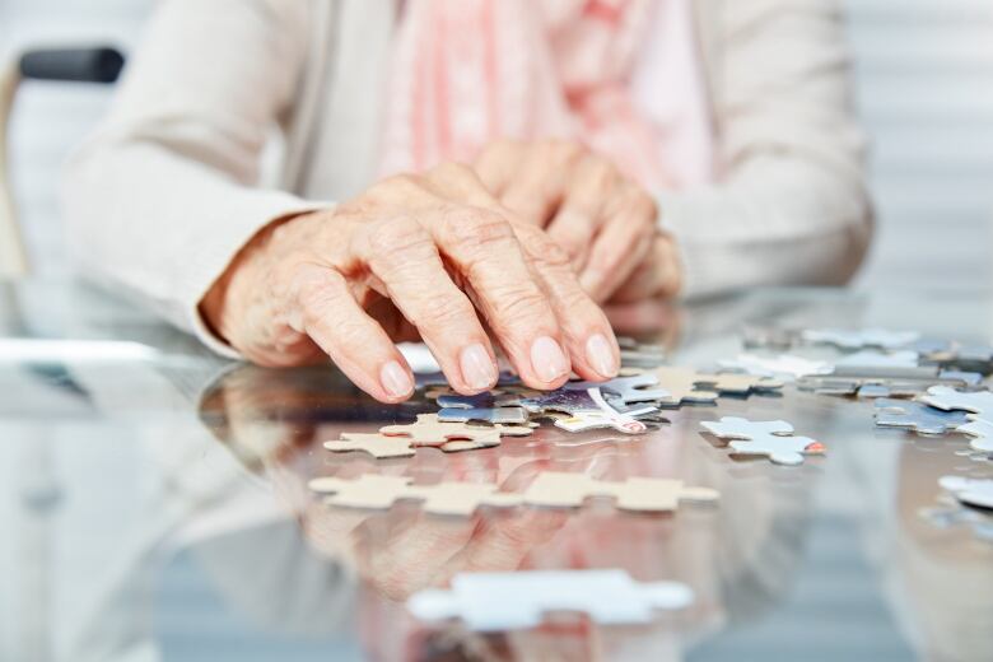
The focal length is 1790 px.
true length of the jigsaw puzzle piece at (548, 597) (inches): 2.4
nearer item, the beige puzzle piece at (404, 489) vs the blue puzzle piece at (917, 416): beige puzzle piece
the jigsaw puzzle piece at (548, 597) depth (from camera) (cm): 38.2
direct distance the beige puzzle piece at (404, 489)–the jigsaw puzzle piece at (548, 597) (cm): 7.7
